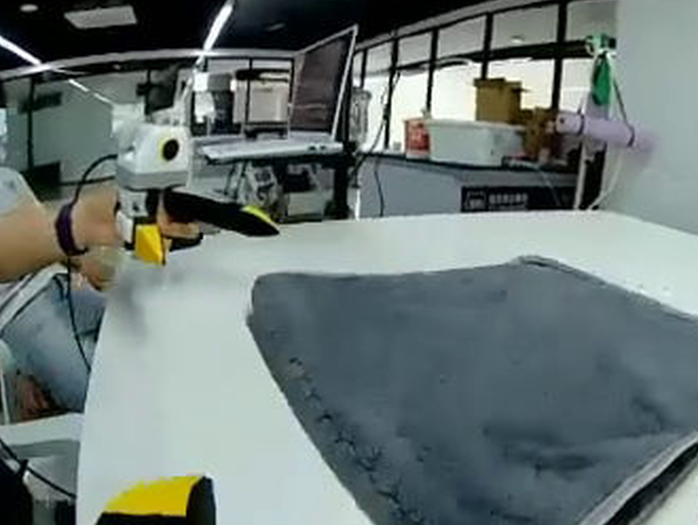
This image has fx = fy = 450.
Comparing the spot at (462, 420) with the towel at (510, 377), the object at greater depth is the towel at (510, 377).
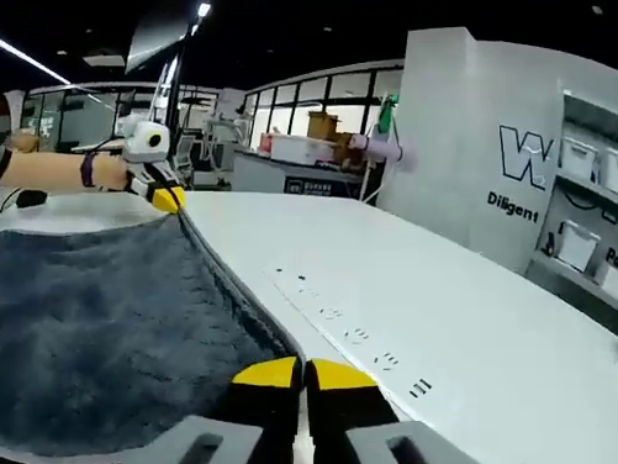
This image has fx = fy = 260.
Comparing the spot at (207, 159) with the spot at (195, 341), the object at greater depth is the spot at (207, 159).
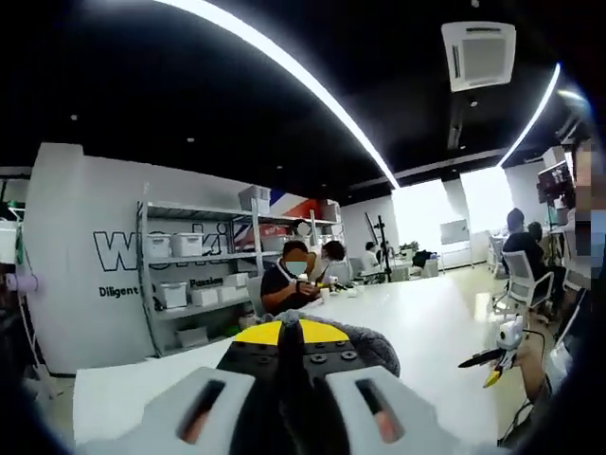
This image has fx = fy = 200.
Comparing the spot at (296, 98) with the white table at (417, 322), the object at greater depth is the spot at (296, 98).
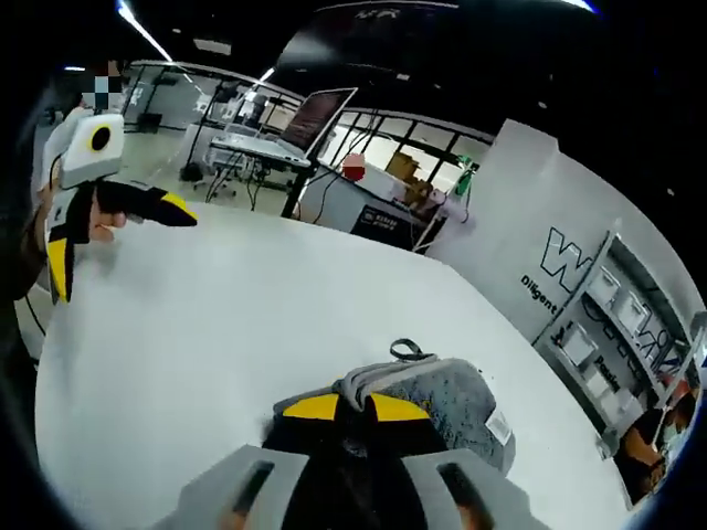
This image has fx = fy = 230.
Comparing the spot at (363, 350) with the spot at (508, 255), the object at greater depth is the spot at (508, 255).
